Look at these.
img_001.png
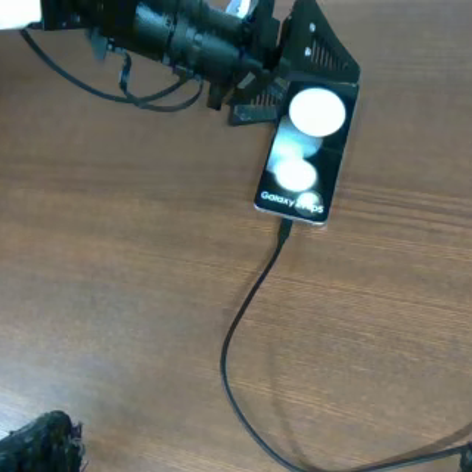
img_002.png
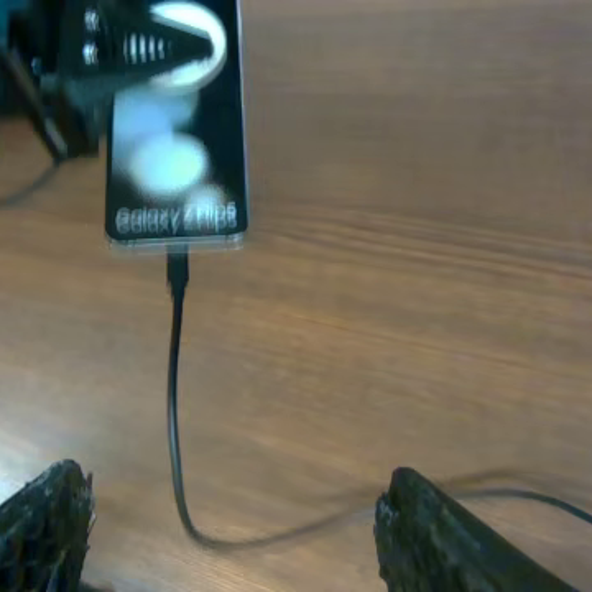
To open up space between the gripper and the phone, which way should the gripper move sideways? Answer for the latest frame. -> Right.
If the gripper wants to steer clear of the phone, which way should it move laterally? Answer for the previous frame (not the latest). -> Left.
